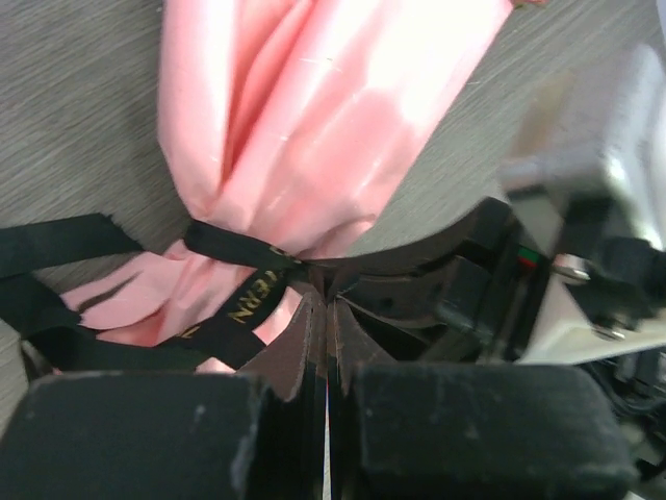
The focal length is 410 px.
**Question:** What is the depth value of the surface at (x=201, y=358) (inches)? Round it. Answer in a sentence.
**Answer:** The camera is separated from the surface at (x=201, y=358) by 7 in.

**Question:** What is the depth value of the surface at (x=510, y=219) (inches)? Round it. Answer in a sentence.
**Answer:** The camera is separated from the surface at (x=510, y=219) by 5 in.

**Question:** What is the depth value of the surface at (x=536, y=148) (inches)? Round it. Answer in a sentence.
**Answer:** The camera is separated from the surface at (x=536, y=148) by 4 in.

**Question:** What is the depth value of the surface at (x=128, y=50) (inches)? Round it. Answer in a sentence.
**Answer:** The camera is separated from the surface at (x=128, y=50) by 9 in.

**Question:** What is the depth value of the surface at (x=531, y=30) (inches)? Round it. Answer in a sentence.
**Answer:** The camera is separated from the surface at (x=531, y=30) by 13 in.

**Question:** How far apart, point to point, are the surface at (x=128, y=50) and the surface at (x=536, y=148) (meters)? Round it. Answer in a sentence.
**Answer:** Taking depth into account, the surface at (x=128, y=50) and the surface at (x=536, y=148) are 0.23 m apart.

